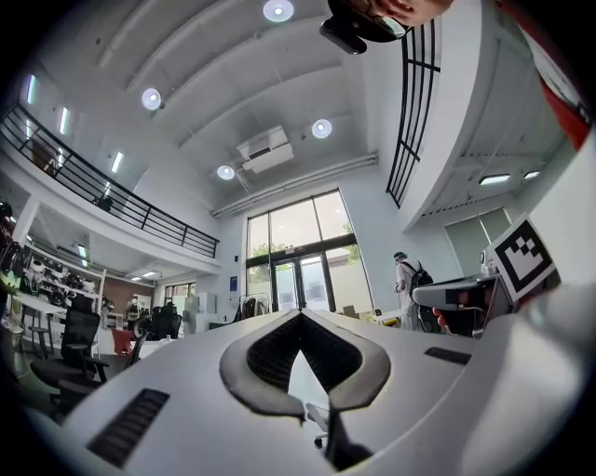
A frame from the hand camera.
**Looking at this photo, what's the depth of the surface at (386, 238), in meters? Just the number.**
3.30

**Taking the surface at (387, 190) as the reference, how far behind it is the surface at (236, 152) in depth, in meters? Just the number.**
0.83

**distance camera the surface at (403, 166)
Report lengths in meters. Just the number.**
2.54

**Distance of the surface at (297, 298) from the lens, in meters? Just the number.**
3.76

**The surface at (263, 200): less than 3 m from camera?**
no

